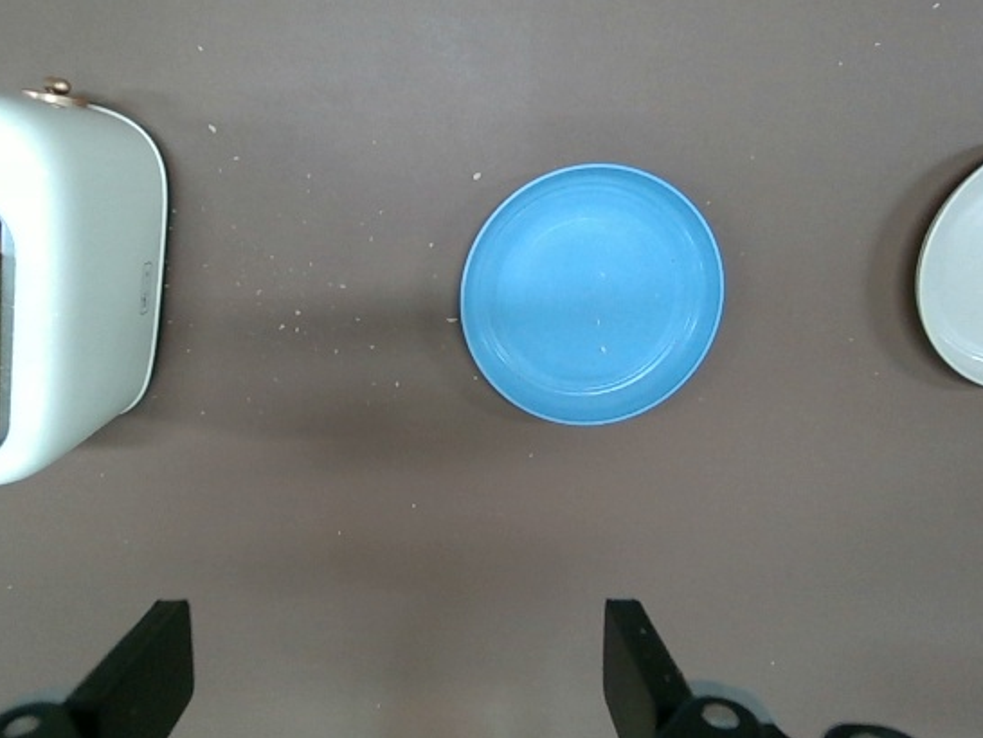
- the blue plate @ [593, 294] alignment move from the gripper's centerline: right 12.4 cm / up 7.2 cm
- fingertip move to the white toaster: left 19.8 cm / up 8.5 cm / forward 23.7 cm
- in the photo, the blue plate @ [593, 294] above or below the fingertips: above
